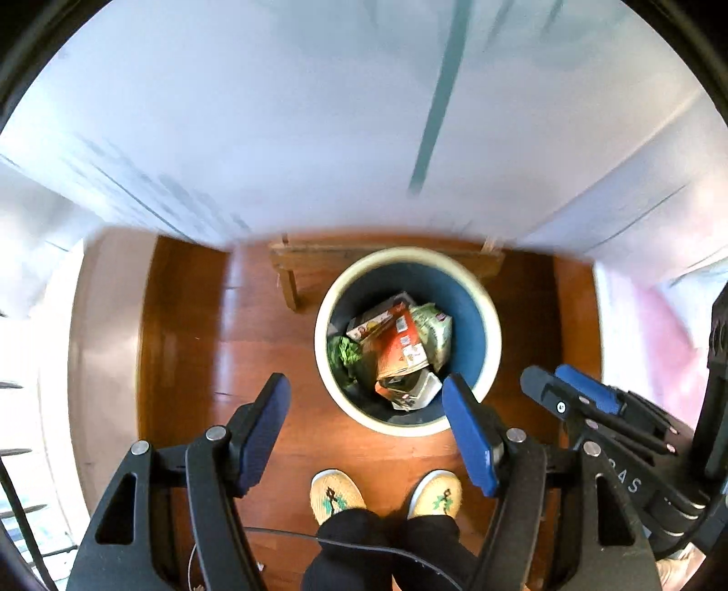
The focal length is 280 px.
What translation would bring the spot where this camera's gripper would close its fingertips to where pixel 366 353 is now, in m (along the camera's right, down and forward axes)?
(0.007, 0.041, 0.328)

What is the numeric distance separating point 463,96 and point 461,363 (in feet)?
1.339

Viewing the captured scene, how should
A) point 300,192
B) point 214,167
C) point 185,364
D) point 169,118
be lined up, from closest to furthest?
point 169,118
point 214,167
point 300,192
point 185,364

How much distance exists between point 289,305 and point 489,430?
1.774 ft

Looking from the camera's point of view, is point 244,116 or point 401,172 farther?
point 401,172

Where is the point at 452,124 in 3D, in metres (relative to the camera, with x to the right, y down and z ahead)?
(0.024, -0.049, 0.060)

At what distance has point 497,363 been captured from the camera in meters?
0.333

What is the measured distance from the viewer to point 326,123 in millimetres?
62

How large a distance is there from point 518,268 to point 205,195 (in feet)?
2.369

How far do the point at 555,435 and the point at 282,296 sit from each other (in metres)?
0.761

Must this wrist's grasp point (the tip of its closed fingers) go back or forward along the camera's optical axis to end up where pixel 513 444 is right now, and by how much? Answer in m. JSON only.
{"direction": "back", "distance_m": 0.064}

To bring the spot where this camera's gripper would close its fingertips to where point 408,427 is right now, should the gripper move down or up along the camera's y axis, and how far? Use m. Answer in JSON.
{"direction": "down", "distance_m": 0.110}

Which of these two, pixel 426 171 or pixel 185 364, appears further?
pixel 185 364

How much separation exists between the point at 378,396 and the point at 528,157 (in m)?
0.417

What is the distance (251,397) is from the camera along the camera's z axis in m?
0.552

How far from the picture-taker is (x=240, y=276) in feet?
1.980

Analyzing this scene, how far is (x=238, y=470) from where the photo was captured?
0.062 metres

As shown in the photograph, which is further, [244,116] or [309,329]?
[309,329]

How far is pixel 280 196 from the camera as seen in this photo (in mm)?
102

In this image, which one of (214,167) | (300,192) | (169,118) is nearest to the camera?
(169,118)

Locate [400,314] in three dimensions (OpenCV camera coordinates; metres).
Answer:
(0.062, 0.012, 0.459)

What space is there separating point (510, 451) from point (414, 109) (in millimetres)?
97

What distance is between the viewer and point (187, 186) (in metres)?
0.085

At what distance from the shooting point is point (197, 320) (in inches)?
22.54

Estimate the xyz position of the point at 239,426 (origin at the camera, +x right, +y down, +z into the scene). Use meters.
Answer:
(-0.039, 0.038, 0.077)

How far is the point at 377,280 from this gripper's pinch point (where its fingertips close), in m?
0.311

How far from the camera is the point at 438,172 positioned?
3.33 inches
